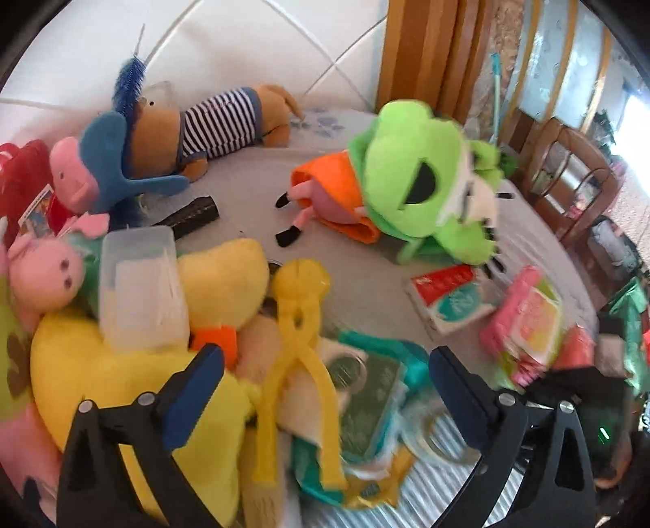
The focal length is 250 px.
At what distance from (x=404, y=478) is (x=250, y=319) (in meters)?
0.196

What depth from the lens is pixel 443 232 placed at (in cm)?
24.1

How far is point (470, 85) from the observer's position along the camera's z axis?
0.652 m

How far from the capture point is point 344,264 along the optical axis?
0.955 ft

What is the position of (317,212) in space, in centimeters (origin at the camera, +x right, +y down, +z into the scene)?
(-0.9, -7.8, 30.5)

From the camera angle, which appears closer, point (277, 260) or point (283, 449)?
point (283, 449)

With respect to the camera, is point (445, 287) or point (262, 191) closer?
point (445, 287)

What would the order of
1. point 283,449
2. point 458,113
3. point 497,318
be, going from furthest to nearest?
point 458,113
point 497,318
point 283,449

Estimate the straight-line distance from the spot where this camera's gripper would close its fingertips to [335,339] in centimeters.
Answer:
10.6

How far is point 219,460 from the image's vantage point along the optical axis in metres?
0.105

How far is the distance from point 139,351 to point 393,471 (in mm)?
207

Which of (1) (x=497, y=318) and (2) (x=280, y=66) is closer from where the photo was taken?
(1) (x=497, y=318)

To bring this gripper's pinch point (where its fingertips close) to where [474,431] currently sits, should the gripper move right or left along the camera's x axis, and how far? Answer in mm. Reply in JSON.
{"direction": "right", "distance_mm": 50}

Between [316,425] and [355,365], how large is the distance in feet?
0.168

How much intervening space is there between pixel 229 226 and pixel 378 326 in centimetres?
23.3

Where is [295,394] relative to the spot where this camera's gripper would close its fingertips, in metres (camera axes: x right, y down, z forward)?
(-0.020, 0.049, 0.031)

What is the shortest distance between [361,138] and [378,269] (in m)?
0.151

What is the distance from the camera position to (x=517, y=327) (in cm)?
21.0

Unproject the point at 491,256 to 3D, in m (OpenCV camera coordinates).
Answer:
(0.221, -0.025, 0.277)

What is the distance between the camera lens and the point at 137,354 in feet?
0.384

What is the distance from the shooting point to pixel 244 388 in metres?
0.139

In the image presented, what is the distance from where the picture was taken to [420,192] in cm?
18.8

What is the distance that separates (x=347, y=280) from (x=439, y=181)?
0.146 meters

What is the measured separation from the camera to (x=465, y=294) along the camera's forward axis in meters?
0.252

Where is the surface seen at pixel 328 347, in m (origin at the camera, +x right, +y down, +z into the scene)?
(0.003, 0.054, 0.182)

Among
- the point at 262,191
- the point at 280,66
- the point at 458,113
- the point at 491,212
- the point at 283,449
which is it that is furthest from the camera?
the point at 458,113

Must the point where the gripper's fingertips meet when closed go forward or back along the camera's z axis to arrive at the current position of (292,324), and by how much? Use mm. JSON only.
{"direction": "forward", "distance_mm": 62}
